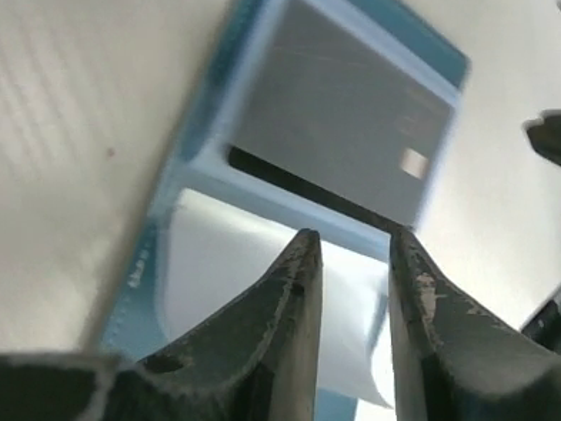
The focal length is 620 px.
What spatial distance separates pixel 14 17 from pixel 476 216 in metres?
0.195

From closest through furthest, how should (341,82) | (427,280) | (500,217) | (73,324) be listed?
(427,280), (73,324), (341,82), (500,217)

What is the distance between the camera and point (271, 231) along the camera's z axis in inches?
7.64

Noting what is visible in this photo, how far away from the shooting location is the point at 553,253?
0.310 m

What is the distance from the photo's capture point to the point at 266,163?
0.185m

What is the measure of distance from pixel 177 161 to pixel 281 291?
0.276ft

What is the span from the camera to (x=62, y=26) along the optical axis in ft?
0.519

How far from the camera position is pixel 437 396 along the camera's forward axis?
0.063 meters

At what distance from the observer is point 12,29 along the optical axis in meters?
0.152

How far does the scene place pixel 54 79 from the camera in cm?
16.0

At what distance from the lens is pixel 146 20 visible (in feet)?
0.555

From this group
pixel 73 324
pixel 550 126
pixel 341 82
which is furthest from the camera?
pixel 341 82

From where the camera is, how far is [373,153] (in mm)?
208

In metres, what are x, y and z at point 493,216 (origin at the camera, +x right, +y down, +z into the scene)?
(0.098, 0.003, 0.274)

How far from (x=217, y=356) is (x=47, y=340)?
0.108 metres

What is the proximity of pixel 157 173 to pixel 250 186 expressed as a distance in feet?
0.086

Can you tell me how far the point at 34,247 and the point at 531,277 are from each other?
0.234 m

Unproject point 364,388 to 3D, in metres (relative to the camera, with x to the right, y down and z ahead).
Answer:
(0.031, 0.065, 0.227)

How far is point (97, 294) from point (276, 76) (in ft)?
0.256

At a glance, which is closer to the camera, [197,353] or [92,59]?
[197,353]

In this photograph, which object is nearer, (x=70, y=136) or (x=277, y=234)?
(x=70, y=136)

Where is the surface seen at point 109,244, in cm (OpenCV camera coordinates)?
(-4.6, 0.9, 17.6)

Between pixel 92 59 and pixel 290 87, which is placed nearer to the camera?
pixel 92 59
